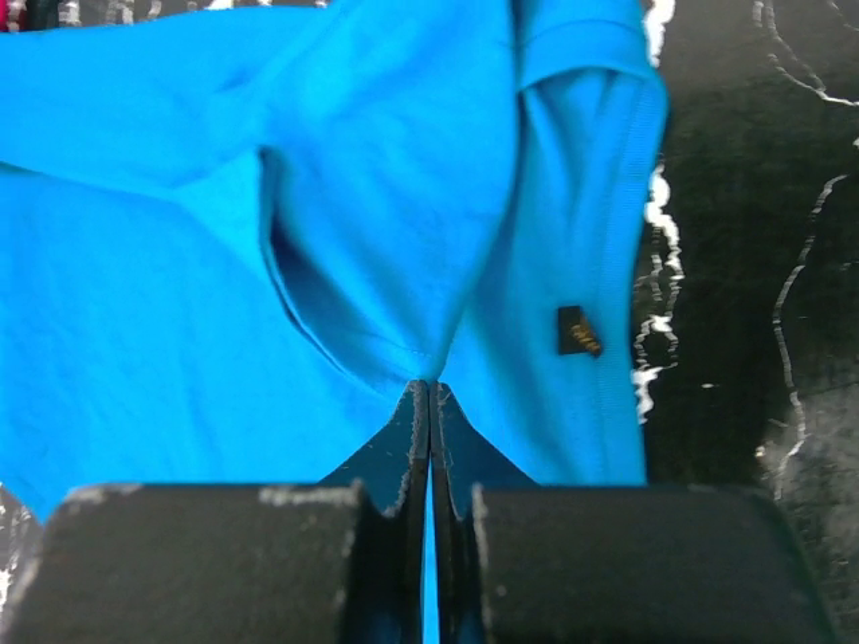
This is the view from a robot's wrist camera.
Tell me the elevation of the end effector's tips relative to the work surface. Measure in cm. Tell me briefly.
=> The drop is 5.8 cm.
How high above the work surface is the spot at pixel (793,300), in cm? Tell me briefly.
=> It's 0.0 cm up.
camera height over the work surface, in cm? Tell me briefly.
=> The camera is at 18.7 cm.
